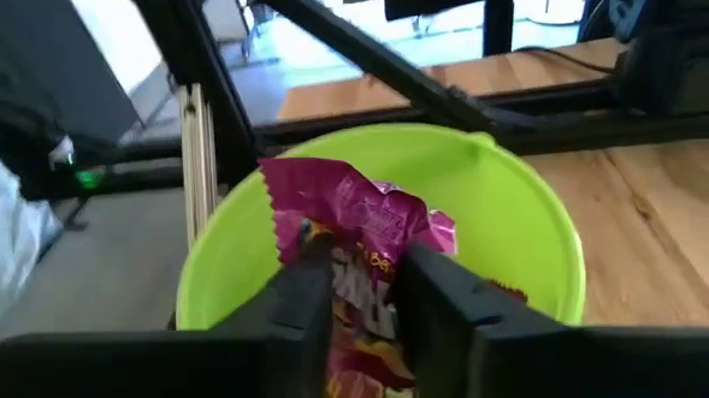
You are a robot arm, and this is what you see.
> If the green pail at (517,194) were dragged vertically to the bottom of the photo, would the bottom-right quarter contain it?
Yes.
> Say someone nudges the green pail at (517,194) straight away from the middle of the picture. Would it slide left or right?
Right.
> If the camera focused exactly on the purple packet at (353,225), would the green pail at (517,194) be blurred because it lies behind the focus or in front of the focus?
Behind the focus.
> Suppose scene points in front of the lens get negative z values. Which object's z is the maximum of the two, the purple packet at (353,225) or the green pail at (517,194)?
The purple packet.
